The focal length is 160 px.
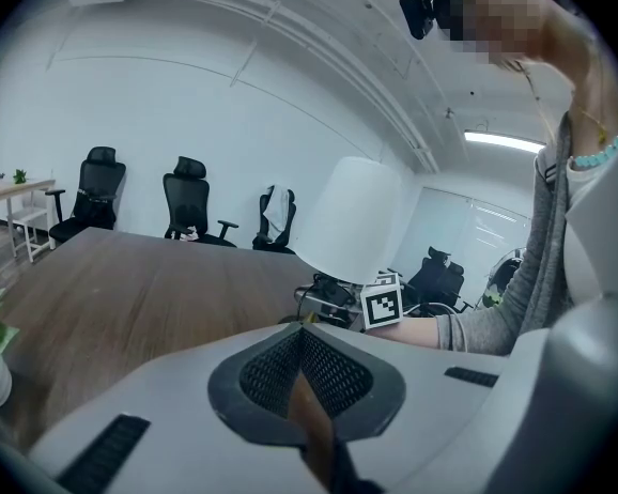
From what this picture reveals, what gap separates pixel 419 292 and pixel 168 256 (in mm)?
2186

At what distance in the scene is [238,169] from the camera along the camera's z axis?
1.555 meters

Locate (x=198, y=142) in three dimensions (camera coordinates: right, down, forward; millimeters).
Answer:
(-1099, -1053, 1243)

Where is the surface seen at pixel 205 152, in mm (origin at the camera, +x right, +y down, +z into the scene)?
(-1041, -969, 1319)

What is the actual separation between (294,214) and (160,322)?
1866 millimetres

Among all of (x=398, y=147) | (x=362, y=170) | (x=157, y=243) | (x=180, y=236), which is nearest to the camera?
(x=362, y=170)

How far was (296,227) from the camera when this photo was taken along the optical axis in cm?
214.8

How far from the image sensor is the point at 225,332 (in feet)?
0.971

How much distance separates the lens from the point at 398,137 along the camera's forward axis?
2.561 m

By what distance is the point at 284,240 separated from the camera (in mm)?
1998

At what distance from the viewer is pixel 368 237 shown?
0.217 m

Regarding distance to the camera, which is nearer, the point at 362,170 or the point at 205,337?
the point at 362,170

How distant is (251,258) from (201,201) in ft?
3.982

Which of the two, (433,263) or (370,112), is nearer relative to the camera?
(433,263)

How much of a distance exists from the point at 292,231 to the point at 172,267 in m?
1.761

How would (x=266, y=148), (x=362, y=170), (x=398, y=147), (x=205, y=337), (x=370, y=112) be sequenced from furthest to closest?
(x=398, y=147) → (x=370, y=112) → (x=266, y=148) → (x=205, y=337) → (x=362, y=170)

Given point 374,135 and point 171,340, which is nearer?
point 171,340

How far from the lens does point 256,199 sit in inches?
69.36

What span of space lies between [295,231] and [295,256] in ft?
4.103

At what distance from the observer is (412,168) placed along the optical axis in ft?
9.995

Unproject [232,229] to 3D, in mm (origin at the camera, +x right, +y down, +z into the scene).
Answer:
(-880, -203, 1740)

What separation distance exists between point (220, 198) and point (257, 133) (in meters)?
0.828

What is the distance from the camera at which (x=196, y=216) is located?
4.474 ft
